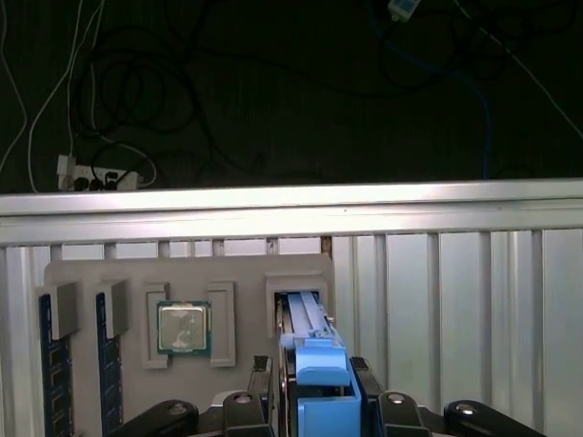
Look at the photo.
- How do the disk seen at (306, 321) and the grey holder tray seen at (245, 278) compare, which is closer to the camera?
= disk
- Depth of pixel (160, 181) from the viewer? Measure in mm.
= 1105
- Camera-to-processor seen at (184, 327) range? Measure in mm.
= 255
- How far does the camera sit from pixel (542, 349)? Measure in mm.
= 282
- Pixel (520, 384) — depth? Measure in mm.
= 282
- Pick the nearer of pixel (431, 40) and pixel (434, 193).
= pixel (434, 193)
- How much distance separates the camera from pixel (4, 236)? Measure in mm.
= 272
